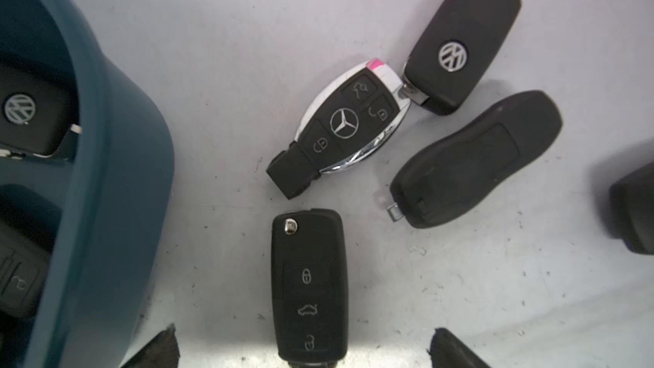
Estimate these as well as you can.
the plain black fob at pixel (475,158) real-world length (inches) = 3
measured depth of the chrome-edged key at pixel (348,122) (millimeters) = 114
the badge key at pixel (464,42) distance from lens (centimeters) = 11
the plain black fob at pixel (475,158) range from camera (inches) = 4
